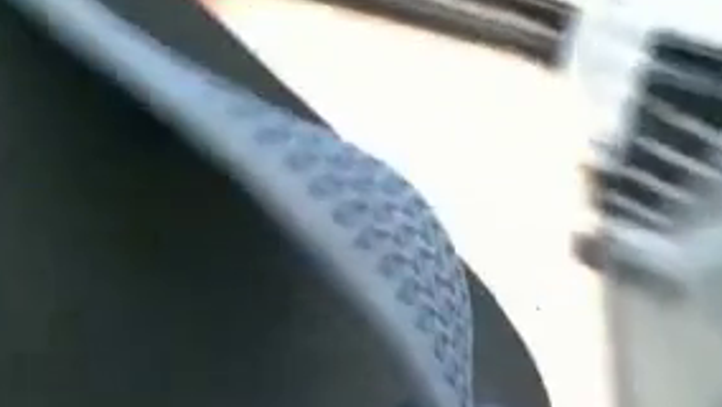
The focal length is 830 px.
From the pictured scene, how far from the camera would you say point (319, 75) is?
68.3 cm

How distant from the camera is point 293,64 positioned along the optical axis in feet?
2.228

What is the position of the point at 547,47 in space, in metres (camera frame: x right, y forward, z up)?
(0.177, 0.791, 0.146)

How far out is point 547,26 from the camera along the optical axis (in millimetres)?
789

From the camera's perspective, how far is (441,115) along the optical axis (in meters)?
0.700

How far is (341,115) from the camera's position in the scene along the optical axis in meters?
0.665

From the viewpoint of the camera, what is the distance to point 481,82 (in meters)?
0.740

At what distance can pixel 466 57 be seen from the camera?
753 millimetres

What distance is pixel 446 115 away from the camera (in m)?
0.703

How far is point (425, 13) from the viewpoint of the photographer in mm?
759

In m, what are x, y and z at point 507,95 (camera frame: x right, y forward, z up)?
(0.130, 0.741, 0.094)
